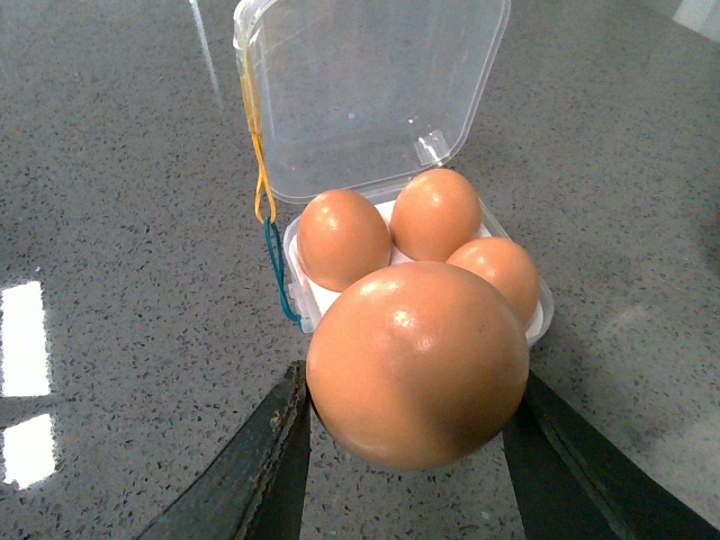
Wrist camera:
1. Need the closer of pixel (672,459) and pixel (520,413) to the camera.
pixel (520,413)
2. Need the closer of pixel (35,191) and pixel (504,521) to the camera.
pixel (504,521)
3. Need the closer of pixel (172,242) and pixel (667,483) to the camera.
pixel (667,483)
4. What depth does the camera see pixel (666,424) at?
19.0 cm
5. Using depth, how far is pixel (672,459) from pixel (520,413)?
14.6 cm
